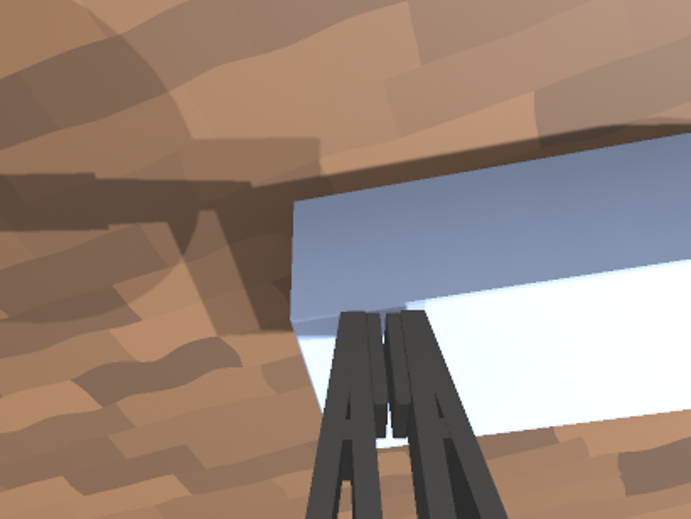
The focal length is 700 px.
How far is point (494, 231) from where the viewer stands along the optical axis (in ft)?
0.429

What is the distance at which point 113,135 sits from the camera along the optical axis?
0.138 metres

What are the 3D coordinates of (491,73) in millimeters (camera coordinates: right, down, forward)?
(27, -35, 132)

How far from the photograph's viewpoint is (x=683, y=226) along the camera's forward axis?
12.3cm

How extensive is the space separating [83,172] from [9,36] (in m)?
0.030

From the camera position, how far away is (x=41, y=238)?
15.4 cm

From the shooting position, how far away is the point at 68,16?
122 mm

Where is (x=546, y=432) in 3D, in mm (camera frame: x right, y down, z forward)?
(59, 51, 209)

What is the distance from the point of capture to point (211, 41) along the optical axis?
126 millimetres

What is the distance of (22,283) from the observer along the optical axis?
16.3 cm

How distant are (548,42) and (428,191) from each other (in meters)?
0.036

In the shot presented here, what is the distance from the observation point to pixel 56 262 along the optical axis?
0.521 feet
